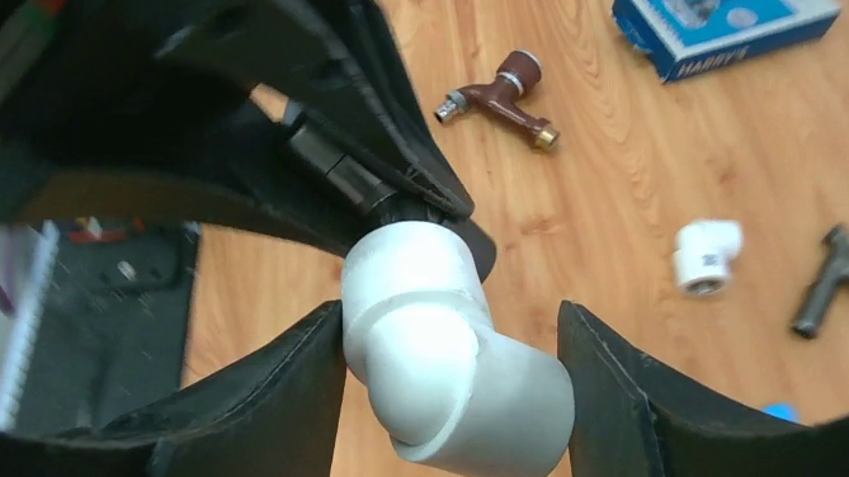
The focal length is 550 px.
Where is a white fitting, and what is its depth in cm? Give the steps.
Location: (471, 393)
Edge pixels: (379, 417), (493, 326)
Size in pixels = √((493 − 379)² + (417 − 326)²) = 146 px
Actual size ≈ 3.1 cm
Distance = focal length × actual size ÷ size in pixels = 550 × 3.1 ÷ 146 = 11.7 cm
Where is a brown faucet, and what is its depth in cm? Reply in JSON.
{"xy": [493, 97], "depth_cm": 49.9}
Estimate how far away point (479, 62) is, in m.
0.550
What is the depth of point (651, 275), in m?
0.439
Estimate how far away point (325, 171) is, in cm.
16.4
